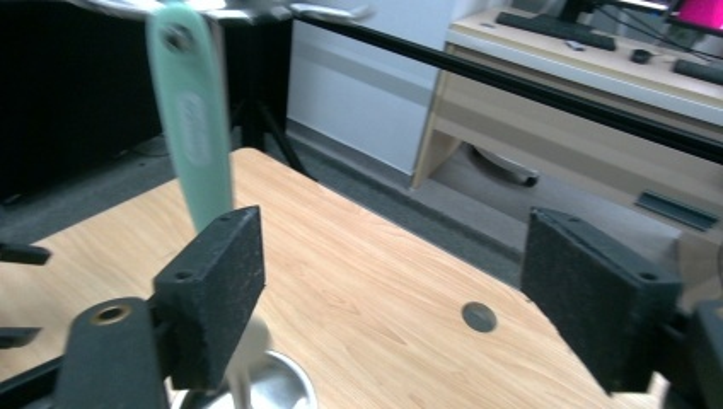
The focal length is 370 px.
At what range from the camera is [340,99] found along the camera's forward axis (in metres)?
1.76

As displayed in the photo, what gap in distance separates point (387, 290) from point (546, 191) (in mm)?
1675

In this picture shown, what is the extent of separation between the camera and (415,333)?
0.48m

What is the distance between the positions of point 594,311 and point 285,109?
2.04 m

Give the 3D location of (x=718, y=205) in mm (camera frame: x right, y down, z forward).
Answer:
(1121, 4, 1154)

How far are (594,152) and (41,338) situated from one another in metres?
1.49

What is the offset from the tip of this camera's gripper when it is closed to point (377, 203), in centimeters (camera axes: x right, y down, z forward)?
(6.7, -0.8, 155.5)

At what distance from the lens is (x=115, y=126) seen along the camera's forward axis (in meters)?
1.53

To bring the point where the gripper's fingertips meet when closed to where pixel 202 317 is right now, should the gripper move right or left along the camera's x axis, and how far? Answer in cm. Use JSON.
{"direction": "left", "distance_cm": 3.7}

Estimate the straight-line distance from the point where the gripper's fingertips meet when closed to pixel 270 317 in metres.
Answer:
0.41

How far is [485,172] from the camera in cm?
197.4

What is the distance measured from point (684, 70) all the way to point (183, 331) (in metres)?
1.56

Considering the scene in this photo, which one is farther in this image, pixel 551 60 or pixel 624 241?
pixel 624 241

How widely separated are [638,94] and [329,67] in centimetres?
119.0

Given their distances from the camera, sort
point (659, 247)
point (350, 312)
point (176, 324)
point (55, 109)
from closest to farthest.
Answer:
point (176, 324)
point (350, 312)
point (55, 109)
point (659, 247)

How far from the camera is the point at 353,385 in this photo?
41.9cm

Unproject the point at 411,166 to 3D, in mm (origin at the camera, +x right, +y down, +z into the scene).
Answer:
(235, -174, 1709)

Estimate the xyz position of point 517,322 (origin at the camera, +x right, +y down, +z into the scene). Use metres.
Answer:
(0.219, 0.167, 0.517)

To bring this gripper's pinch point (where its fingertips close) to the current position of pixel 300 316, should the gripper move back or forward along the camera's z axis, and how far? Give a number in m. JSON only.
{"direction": "forward", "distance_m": 0.367}

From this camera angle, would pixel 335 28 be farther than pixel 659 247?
No

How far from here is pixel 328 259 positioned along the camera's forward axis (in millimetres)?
560

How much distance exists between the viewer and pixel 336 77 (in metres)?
1.72

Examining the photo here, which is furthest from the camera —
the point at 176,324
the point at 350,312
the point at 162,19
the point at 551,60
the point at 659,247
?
the point at 659,247

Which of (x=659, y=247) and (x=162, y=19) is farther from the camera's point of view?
(x=659, y=247)

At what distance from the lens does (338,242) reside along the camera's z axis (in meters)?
0.59

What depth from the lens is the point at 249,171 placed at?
27.87 inches

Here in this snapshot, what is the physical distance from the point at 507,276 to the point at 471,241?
206 mm
